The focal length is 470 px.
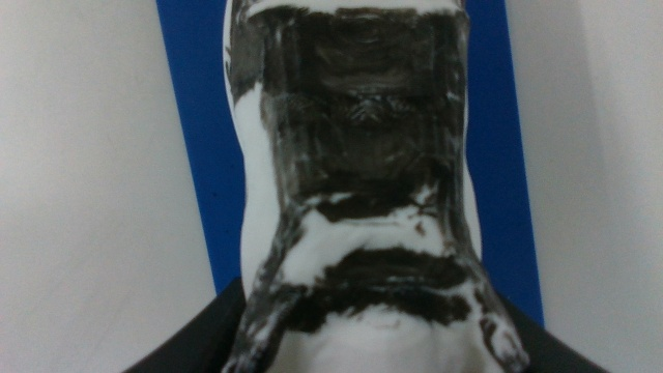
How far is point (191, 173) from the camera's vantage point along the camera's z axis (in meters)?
0.15

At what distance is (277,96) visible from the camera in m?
0.08

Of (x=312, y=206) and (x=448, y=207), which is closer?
(x=312, y=206)

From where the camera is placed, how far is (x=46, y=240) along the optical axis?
0.15 m

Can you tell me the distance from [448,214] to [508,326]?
60 millimetres

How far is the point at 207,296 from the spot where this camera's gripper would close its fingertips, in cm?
6.0

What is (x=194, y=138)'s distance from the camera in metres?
0.15

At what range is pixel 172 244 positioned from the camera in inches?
5.99

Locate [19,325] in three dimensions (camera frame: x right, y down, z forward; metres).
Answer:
(-0.105, 0.047, 0.158)

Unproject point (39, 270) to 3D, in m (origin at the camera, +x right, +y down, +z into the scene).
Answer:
(-0.097, 0.028, 0.156)

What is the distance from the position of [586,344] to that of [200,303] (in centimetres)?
12.9

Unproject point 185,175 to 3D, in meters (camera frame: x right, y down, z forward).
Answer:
(-0.046, -0.003, 0.150)

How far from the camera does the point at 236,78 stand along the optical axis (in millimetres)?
95

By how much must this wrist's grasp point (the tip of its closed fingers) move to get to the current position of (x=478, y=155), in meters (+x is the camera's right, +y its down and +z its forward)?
(0.041, -0.041, 0.033)

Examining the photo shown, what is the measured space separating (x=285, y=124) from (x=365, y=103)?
14 mm

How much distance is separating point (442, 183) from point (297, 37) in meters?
0.08

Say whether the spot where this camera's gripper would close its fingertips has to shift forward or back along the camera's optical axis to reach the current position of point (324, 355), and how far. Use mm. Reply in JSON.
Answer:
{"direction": "back", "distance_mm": 44}

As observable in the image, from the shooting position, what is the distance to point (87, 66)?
0.478 ft

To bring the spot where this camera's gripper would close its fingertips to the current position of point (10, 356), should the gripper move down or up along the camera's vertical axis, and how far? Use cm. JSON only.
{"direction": "down", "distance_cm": 2.7}

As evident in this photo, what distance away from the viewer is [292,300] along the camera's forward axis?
0.07 metres

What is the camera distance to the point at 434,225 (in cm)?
7.7

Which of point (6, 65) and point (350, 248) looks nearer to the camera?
point (350, 248)

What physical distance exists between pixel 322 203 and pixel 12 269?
134 millimetres

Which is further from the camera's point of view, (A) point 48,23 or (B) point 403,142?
(A) point 48,23

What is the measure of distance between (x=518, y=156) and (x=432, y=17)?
0.08 metres
